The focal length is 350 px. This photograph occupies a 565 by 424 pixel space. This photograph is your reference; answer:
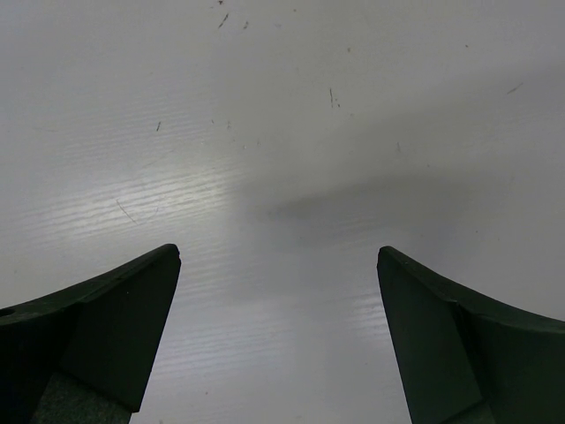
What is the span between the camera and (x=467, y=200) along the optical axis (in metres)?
0.237

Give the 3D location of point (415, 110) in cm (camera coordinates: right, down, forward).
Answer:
(8.3, -6.6, 23.0)

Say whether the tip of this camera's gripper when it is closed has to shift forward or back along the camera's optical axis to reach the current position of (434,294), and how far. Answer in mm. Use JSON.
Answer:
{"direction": "back", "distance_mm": 60}

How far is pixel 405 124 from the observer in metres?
0.231

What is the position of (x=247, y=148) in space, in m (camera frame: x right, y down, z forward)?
(-0.028, -0.040, 0.231)

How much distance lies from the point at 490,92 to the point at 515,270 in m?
0.125

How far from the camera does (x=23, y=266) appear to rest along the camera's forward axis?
9.24 inches

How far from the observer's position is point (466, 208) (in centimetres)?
23.7

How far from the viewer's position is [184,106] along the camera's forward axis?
22.7cm

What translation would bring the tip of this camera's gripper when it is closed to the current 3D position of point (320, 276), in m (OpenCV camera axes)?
(0.027, 0.027, 0.091)

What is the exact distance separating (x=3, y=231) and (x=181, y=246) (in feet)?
0.397

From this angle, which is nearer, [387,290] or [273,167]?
[387,290]

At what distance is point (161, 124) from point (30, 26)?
10.3 cm

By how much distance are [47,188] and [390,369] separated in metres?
0.269

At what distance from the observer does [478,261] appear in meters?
0.241

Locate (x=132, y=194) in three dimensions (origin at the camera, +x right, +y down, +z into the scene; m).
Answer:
(-0.106, -0.010, 0.232)

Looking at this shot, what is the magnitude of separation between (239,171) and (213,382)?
151 mm

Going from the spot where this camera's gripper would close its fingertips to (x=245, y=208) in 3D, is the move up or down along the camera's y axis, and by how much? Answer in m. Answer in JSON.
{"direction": "up", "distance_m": 0.020}

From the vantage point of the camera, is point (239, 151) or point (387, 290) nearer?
point (387, 290)

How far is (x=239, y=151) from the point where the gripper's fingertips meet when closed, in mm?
104

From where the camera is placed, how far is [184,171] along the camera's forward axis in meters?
0.231

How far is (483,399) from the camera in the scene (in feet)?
0.216

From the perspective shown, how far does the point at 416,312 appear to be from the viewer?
10.0 centimetres

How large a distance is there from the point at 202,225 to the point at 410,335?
16.4cm
